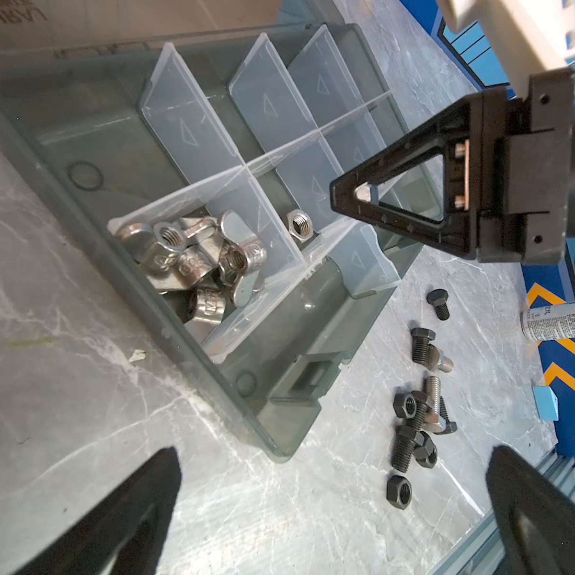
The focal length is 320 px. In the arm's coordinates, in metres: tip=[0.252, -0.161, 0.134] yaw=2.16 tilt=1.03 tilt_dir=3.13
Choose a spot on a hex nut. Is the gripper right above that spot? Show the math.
Hex nut: at (399, 486)
Where the gripper would land: (178, 437)
Error right in the picture ≈ 0.182 m
Error up in the picture ≈ -0.047 m
Picture right, in the arm's axes = (cos(yaw), sin(yaw)) = (cos(2.16), sin(2.16)) = (-0.556, 0.831)
Picture up, in the arm's axes = (-sin(yaw), cos(yaw)) = (-0.831, -0.556)
Move = error right · picture right + error up · picture up = 0.182 · (-0.556, 0.831) + (-0.047) · (-0.831, -0.556) = (-0.062, 0.177) m
New position = tip + move = (0.252, -0.161) + (-0.062, 0.177) = (0.190, 0.016) m
Length of the move = √((-0.062)² + 0.177²) = 0.188 m
Lined up (within 0.02 m)? 0.188 ≥ 0.02, so no
